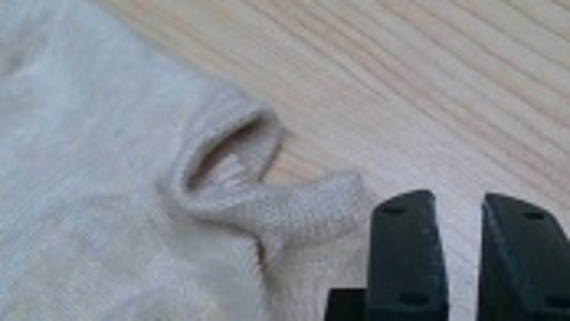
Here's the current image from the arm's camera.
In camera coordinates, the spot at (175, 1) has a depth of 210mm.
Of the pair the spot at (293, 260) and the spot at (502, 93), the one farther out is the spot at (502, 93).
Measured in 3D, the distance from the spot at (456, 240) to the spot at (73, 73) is 109mm.
